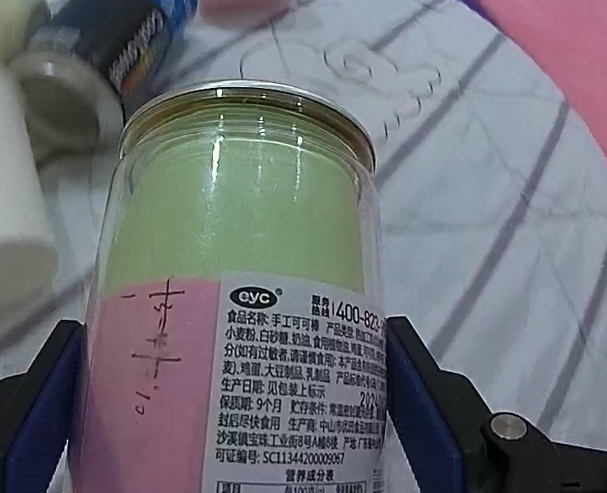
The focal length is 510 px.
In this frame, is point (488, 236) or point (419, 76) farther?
point (419, 76)

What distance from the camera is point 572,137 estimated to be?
290mm

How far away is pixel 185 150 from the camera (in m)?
0.10

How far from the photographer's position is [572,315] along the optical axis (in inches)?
8.59

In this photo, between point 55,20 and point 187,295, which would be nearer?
point 187,295

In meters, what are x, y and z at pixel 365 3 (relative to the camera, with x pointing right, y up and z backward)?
(0.050, 0.175, -0.339)

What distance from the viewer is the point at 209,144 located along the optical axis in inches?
3.95

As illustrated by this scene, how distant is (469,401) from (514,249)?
0.16 metres

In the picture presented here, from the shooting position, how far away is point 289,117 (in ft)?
0.35

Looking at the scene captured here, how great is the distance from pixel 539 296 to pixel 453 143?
3.86 inches

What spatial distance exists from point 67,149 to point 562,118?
302 millimetres

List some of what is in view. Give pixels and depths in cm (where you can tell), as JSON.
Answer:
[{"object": "clear plastic jar", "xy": [233, 387]}, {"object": "striped quilt", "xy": [488, 181], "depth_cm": 25.8}]

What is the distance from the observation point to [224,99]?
0.11m

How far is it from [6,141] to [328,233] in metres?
0.14

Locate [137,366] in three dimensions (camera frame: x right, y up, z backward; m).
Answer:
(-0.028, -0.021, -0.082)

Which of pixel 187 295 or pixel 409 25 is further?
pixel 409 25

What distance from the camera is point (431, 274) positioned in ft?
0.73

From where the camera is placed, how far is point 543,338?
209 millimetres
